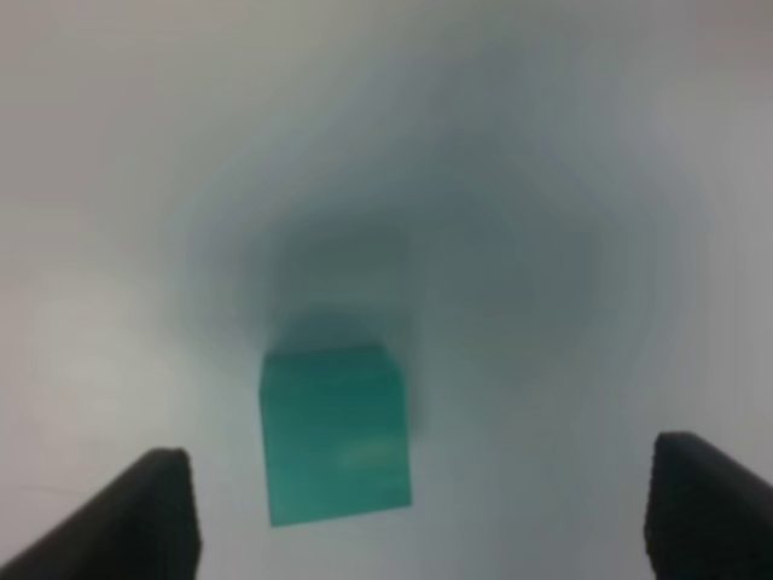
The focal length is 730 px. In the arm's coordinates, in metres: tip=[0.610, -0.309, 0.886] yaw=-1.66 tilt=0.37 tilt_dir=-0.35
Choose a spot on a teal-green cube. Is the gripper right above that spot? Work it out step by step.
Teal-green cube: pixel (331, 404)
Spot straight below the gripper: (357, 388)
Offset right in the picture ≈ -0.008 m
Offset up in the picture ≈ -0.004 m
Picture right, in the arm's axes = (cos(yaw), sin(yaw)) = (cos(-1.66), sin(-1.66)) = (-0.089, -0.996)
Picture up, in the arm's axes = (-sin(yaw), cos(yaw)) = (0.996, -0.089)
Move = offset right × picture right + offset up × picture up = -0.008 × (-0.089, -0.996) + (-0.004) × (0.996, -0.089) = (-0.003, 0.008) m
Goal = tip + move = (0.610, -0.309) + (-0.003, 0.008) = (0.607, -0.301) m
Distance to move = √((-0.003)² + 0.008²) = 0.009 m
Lined up (within 0.02 m)? 0.009 < 0.02, so yes
